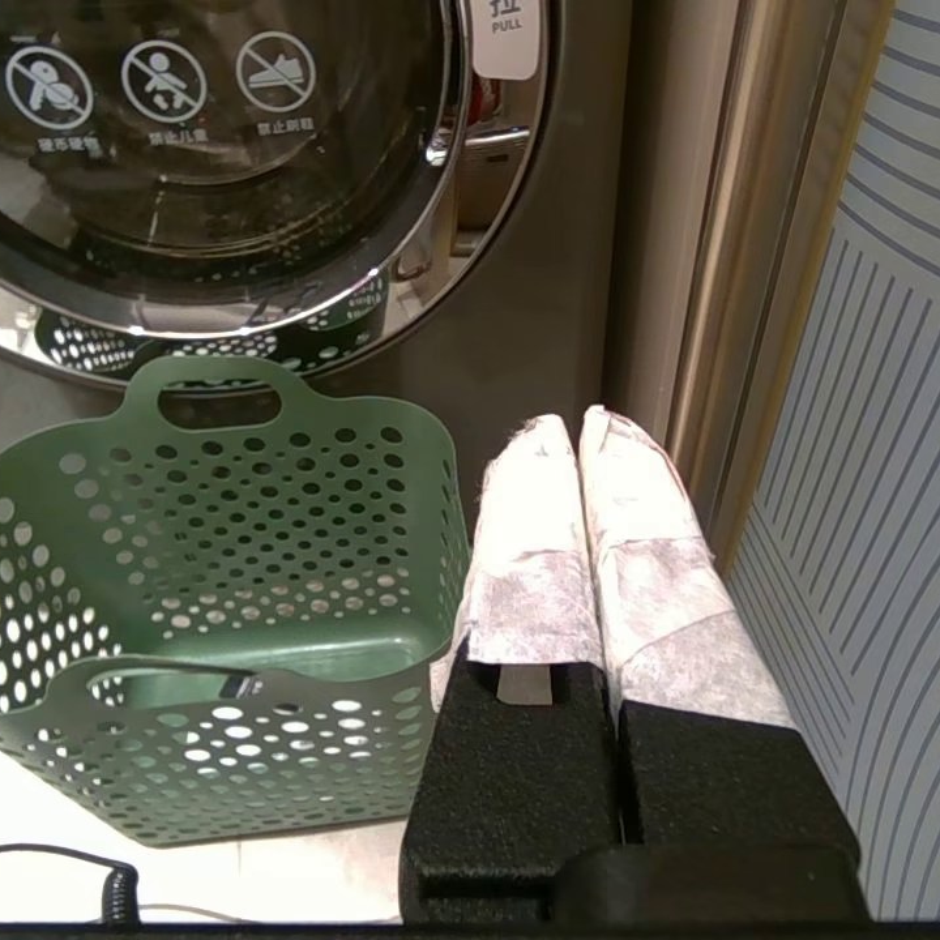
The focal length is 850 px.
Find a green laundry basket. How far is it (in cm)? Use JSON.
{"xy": [180, 631], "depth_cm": 86.4}
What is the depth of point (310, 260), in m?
0.68
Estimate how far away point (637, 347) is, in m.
0.85
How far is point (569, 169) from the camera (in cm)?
67.9
